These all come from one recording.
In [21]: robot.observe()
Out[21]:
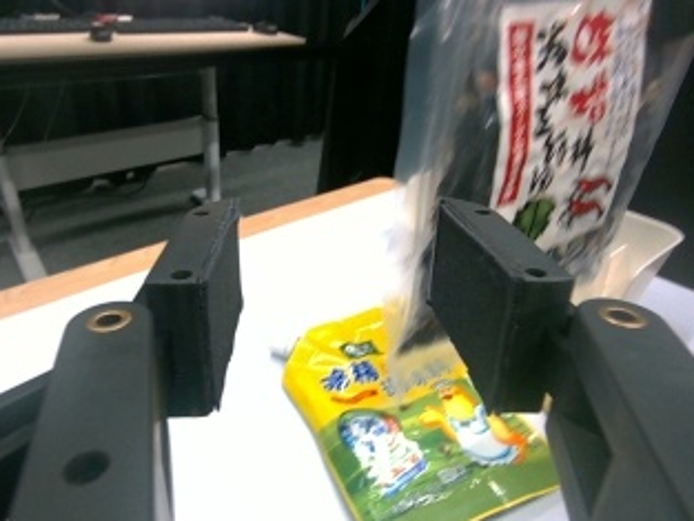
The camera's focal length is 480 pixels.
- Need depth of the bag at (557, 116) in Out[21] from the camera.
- around 0.23 meters
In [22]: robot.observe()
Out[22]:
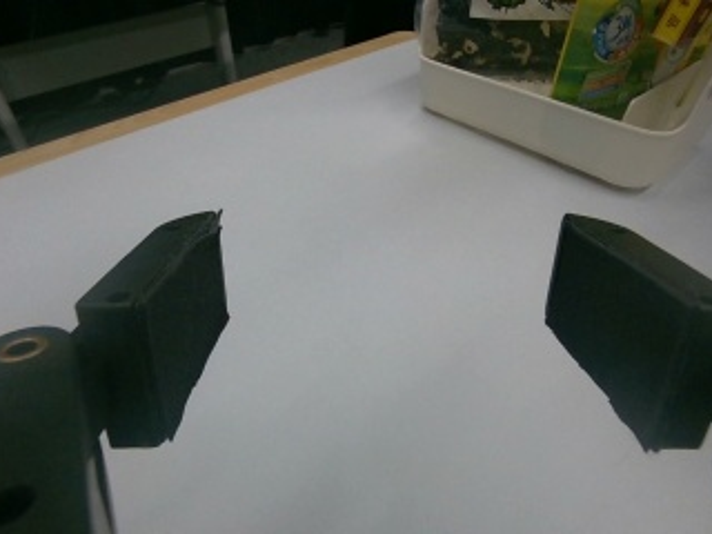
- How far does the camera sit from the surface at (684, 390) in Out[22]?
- around 0.08 meters
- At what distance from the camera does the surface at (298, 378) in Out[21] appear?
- around 0.37 meters
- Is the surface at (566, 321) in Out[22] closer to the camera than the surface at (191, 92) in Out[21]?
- yes
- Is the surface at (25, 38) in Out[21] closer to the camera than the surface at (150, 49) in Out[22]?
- yes
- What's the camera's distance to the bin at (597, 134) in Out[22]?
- around 0.34 meters
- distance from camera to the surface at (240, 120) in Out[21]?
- around 2.47 meters
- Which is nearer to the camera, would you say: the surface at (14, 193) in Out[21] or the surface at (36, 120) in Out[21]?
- the surface at (14, 193) in Out[21]
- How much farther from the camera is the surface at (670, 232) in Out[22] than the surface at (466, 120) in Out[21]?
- 0.12 meters
